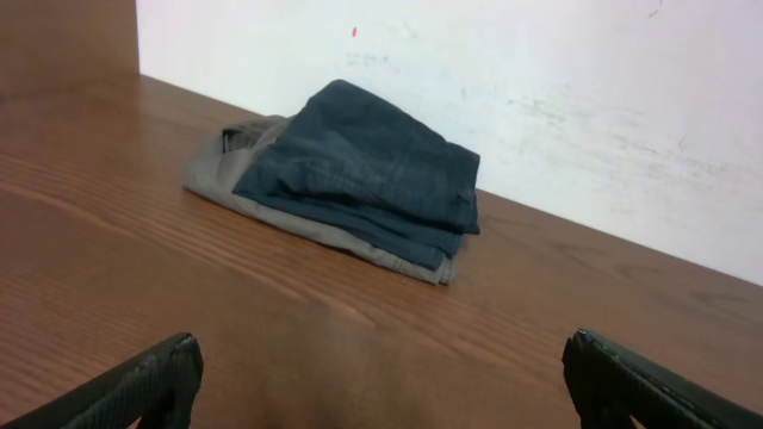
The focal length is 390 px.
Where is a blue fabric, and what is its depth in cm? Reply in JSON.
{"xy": [359, 171], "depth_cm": 39.3}
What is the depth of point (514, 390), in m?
0.306
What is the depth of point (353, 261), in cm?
38.7
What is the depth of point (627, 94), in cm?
50.0
